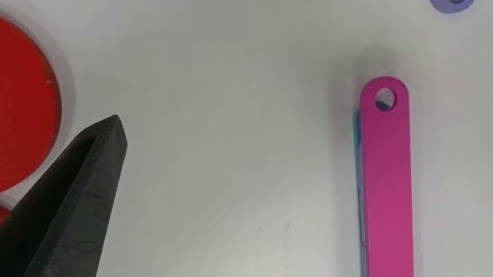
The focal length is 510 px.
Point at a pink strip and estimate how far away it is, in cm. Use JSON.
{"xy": [384, 124], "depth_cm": 21.1}
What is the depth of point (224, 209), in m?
0.216
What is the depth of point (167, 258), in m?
0.215
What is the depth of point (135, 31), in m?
0.201
